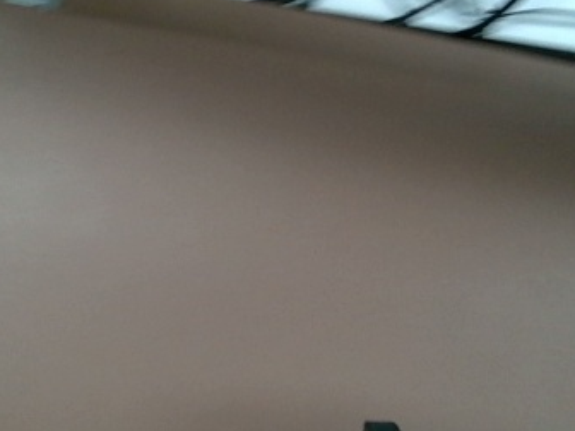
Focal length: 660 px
- i need the depth for the spot at (447, 89)
Report lengths in mm. Digits only.
= 577
- i need the depth for the spot at (397, 199)
Report lengths in mm. Digits only.
= 560
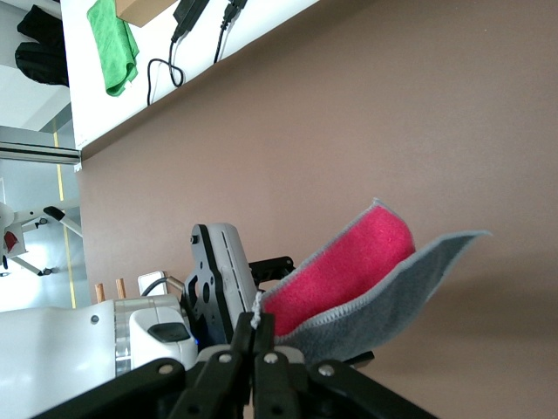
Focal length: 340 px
- i need the depth for the spot at (513, 298)
Report lengths in mm. Digits only.
= 417
- i need the depth for the spot at (148, 181)
Report lengths in mm. Digits only.
= 893
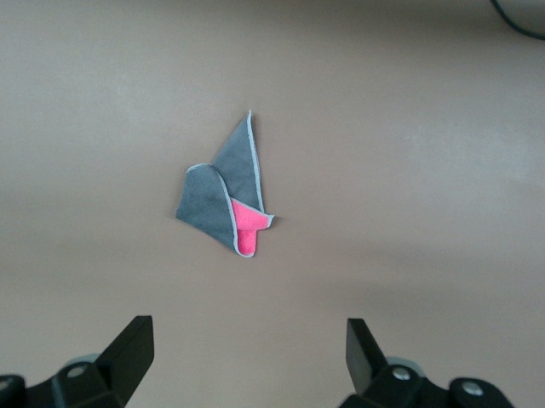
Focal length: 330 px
- i need the depth for the spot at (477, 221)
Report lengths in mm. Digits only.
= 560
- i need the depth for the spot at (478, 36)
Report lengths in mm. Digits only.
= 523
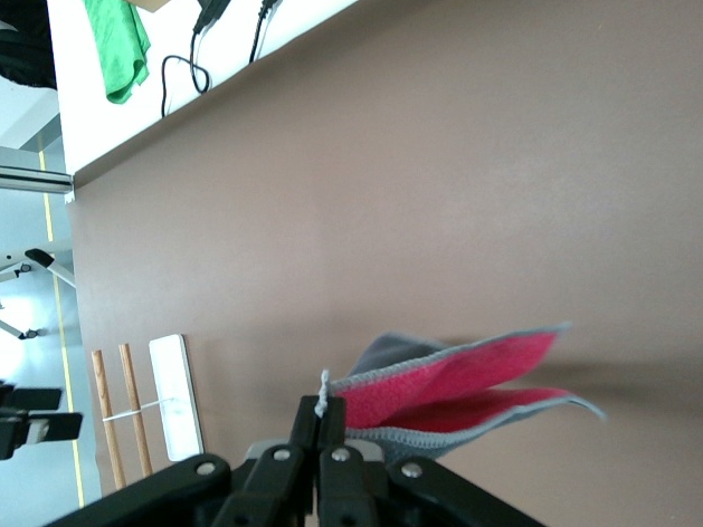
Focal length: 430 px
- i need the depth for the spot at (141, 72)
Report lengths in mm. Digits only.
= 905
- i need the depth for the spot at (341, 303)
Report lengths in mm. Digits only.
= 622
